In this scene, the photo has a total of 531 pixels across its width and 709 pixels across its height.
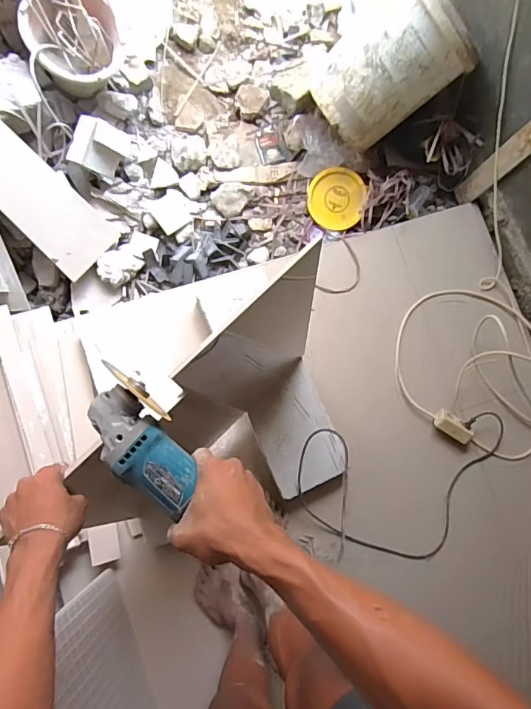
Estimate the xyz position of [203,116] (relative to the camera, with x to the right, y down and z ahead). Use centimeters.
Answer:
(-18.4, -70.0, 132.2)

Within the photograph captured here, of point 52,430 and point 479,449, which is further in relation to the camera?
point 479,449

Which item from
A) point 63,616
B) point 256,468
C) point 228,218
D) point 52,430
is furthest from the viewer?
point 228,218

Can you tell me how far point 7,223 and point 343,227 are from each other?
3.027 feet

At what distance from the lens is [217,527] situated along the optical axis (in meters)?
0.431

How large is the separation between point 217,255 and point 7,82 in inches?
25.38

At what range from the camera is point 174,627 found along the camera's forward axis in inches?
44.12

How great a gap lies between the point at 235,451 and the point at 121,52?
3.490 ft

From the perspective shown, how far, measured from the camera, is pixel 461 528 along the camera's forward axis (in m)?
1.265

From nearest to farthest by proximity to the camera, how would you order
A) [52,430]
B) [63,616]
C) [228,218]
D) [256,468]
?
[63,616], [52,430], [256,468], [228,218]

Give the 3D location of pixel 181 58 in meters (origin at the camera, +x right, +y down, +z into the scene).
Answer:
(-0.244, -0.860, 1.306)

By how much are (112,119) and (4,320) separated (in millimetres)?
607

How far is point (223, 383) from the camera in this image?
46.79 inches

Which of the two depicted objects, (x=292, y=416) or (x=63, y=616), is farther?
(x=292, y=416)

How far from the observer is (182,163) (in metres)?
1.315

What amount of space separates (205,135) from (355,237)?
537 millimetres

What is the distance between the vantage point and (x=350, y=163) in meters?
1.318

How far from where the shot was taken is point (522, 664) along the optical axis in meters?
1.211

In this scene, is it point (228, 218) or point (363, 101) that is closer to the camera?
point (363, 101)

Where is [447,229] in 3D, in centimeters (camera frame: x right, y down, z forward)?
(55.0, -37.8, 136.0)

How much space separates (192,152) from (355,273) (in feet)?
1.940

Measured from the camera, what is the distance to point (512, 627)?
122.6 cm

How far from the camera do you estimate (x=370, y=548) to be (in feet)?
3.964
